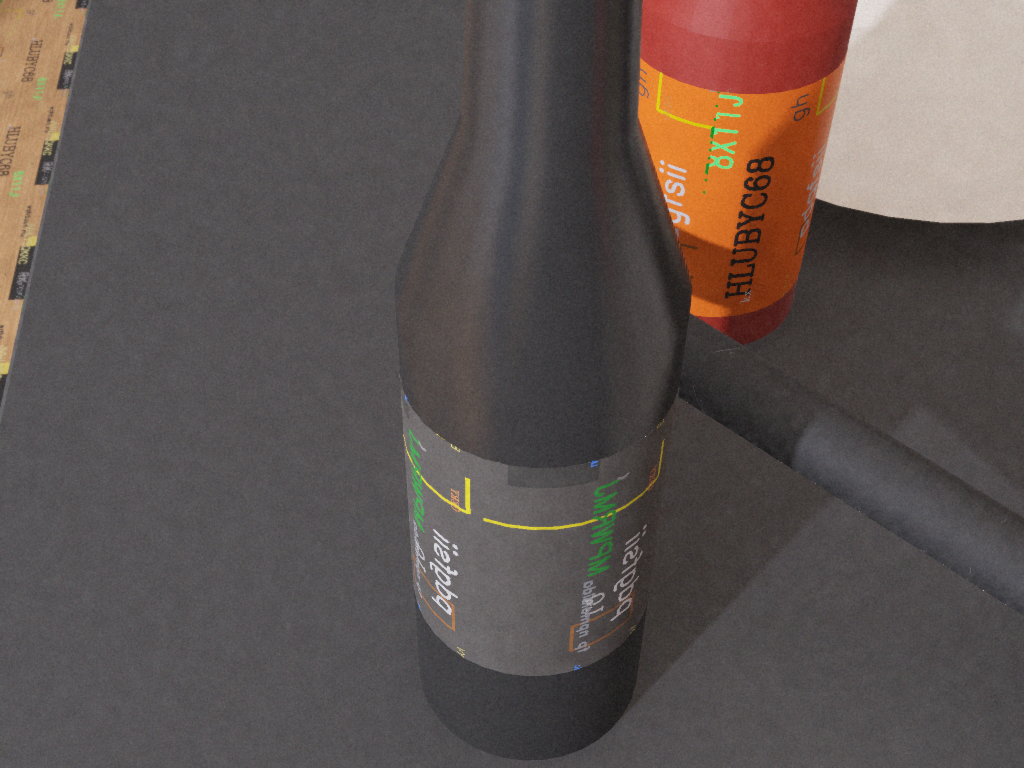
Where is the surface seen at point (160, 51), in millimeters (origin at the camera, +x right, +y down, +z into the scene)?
(-155, -146, 585)

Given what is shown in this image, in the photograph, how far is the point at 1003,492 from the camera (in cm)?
41.1

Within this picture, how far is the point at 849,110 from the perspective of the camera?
55.2cm

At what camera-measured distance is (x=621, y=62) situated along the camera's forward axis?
0.724 ft

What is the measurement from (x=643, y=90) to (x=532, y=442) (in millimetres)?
178

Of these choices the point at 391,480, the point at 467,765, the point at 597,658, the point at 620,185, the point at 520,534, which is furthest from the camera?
the point at 391,480

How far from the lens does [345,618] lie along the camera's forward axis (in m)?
0.375

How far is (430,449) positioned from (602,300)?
5.5 cm

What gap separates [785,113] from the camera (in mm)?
390

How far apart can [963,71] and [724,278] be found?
0.215 m

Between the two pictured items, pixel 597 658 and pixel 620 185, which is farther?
pixel 597 658

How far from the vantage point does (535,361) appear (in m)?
0.245

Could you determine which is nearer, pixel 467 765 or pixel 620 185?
pixel 620 185

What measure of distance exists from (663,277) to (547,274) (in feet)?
0.085

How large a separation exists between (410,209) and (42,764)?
248 mm

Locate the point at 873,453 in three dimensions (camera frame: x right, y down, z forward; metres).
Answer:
(0.095, 0.018, 0.349)

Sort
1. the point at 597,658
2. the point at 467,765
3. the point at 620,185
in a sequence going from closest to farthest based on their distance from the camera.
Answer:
the point at 620,185 → the point at 597,658 → the point at 467,765

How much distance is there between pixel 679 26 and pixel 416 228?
15.3 cm

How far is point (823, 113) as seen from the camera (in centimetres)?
40.2

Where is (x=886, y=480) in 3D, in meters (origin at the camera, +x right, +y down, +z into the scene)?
(0.098, 0.025, 0.347)

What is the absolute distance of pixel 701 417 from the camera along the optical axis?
1.418 ft

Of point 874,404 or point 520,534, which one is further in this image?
point 874,404

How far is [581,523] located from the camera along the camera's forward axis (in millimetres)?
277
